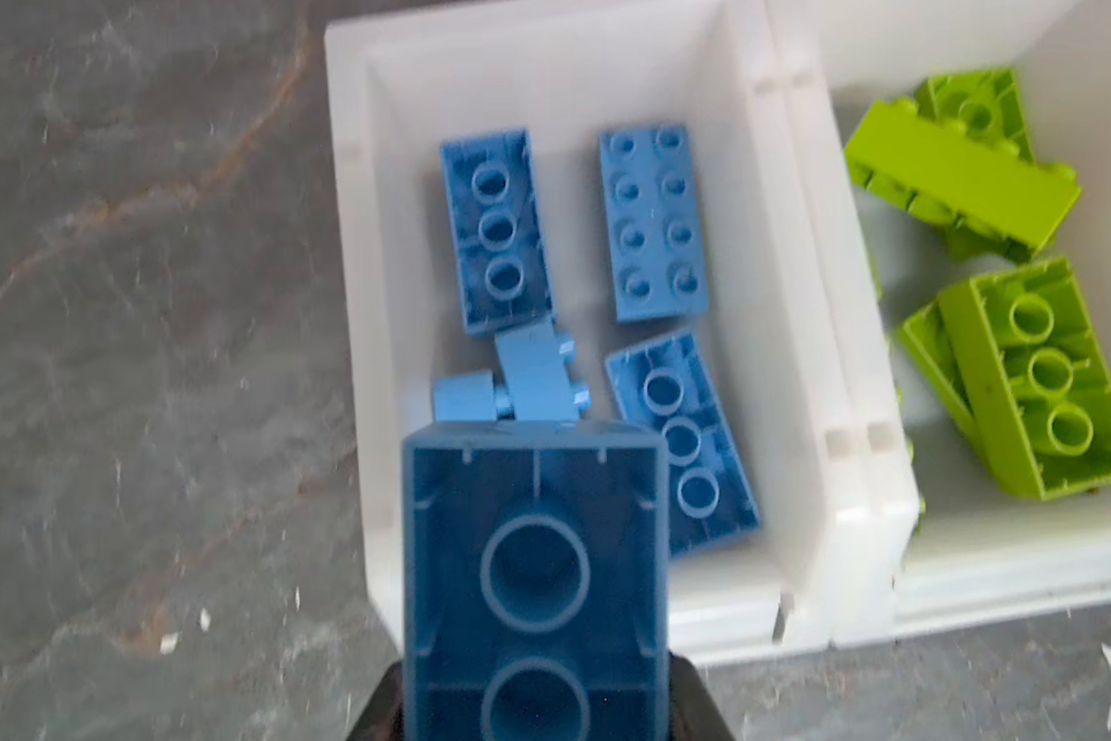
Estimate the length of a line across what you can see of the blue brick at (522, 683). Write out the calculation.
Actual size ≈ 3.0 cm
Edge pixels: (404, 683), (668, 683)
Apparent size = 668 - 404 = 264 px
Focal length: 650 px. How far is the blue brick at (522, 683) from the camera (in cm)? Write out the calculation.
Depth = focal length * actual size / apparent size = 650 * 3.0 / 264 = 7.4 cm
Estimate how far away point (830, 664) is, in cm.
21.9
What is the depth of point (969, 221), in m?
0.208
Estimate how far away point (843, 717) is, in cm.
21.6
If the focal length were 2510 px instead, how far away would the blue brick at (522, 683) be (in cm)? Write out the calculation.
Depth = focal length * actual size / apparent size = 2510 * 3.0 / 264 = 28.5 cm
